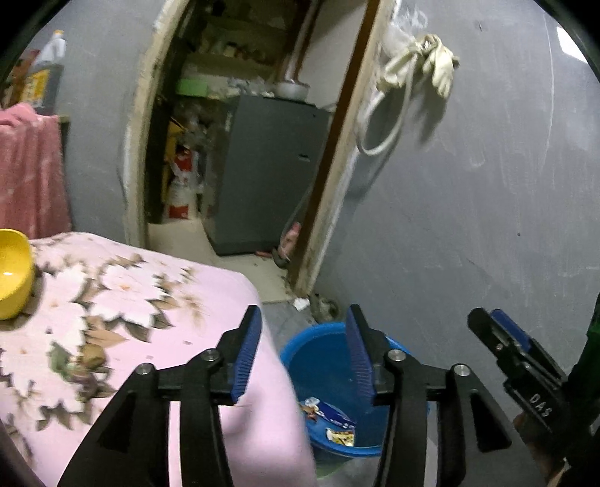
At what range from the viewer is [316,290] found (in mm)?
1120

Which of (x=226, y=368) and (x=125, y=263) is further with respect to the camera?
(x=125, y=263)

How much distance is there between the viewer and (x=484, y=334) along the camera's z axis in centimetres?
11.8

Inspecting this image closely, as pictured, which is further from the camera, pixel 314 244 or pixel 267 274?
pixel 267 274

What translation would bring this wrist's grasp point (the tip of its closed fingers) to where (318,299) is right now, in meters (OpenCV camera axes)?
(0.079, 0.186, 0.928)

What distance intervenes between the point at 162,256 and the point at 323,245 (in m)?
0.729

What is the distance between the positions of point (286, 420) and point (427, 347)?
0.637m

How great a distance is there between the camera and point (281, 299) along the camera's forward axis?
106.7 cm

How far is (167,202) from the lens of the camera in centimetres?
136.5

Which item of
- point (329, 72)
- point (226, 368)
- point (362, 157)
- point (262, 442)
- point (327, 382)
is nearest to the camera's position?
point (226, 368)

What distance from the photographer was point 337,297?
1.054 m

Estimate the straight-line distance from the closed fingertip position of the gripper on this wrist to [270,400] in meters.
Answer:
0.145

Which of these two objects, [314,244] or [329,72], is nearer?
[314,244]

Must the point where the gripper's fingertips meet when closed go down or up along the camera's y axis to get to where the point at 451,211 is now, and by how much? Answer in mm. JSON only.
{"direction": "up", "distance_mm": 155}

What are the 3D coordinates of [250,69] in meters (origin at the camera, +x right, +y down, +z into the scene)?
(-0.417, -1.500, 1.410)

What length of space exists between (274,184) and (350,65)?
68.3cm

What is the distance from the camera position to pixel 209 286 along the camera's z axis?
0.312 metres

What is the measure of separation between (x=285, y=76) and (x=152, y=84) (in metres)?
1.450

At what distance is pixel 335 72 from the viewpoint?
1020mm

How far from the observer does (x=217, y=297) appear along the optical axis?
301 mm

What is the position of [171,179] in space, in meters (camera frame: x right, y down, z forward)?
(-0.875, -0.495, 1.322)

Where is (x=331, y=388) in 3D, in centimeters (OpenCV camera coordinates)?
(7.4, 33.6, 49.6)

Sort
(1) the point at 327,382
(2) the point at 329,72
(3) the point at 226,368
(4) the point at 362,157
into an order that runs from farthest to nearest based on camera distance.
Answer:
(2) the point at 329,72
(4) the point at 362,157
(1) the point at 327,382
(3) the point at 226,368

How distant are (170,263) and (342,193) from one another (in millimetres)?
699

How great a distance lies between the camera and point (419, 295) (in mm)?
681

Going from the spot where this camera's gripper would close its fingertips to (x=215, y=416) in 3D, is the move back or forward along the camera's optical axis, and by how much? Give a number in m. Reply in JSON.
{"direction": "back", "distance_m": 0.080}

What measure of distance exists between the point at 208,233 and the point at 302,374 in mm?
1087
